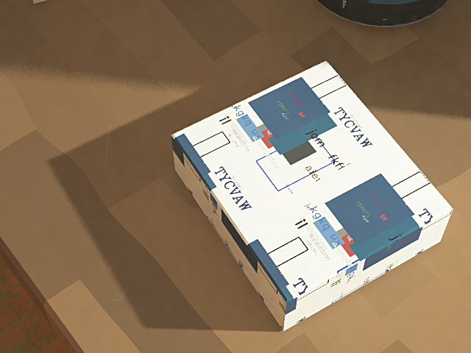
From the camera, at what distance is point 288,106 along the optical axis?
0.347 metres

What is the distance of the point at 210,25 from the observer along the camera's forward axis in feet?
1.334

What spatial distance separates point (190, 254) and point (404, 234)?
8.3 centimetres

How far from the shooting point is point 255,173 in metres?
0.330

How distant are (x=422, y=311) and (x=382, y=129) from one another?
0.071 metres

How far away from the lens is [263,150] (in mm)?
336

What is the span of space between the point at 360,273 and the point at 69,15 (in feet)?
0.620

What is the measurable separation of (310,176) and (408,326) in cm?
6.6

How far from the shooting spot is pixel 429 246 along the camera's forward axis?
341 mm

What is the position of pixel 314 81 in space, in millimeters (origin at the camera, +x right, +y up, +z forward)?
(32, 38, 354)

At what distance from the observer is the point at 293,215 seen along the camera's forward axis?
320mm

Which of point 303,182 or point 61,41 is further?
point 61,41

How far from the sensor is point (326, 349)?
320 mm

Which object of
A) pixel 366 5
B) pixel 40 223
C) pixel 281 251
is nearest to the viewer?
pixel 281 251

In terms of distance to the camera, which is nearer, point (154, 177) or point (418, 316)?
point (418, 316)

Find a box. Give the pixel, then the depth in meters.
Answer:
[308, 192], 0.326 meters

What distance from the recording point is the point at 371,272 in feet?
1.071

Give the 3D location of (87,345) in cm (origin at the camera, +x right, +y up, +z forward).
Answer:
(-5.4, -6.2, 32.2)
